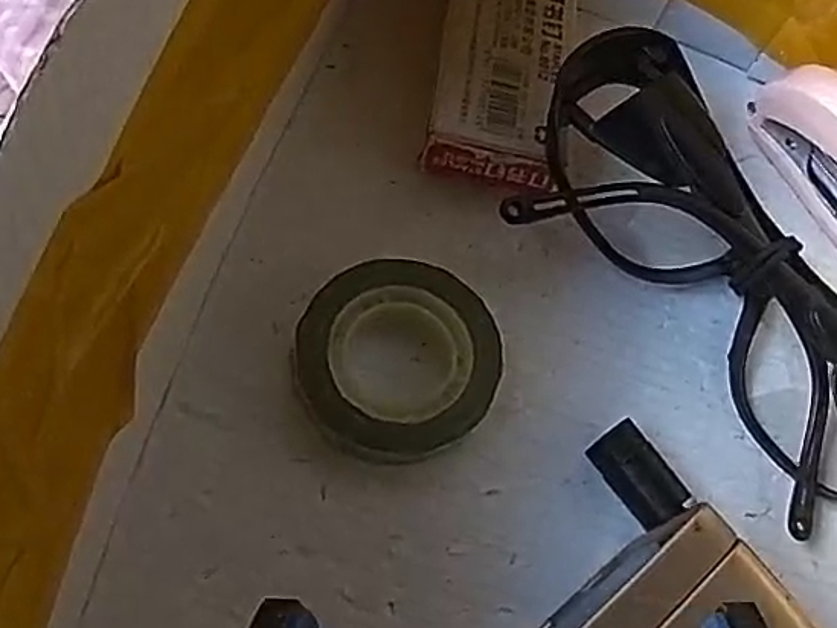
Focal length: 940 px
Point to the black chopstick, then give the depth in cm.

I can't tell, because I don't see any black chopstick.

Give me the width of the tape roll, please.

Just about 4.7 centimeters.

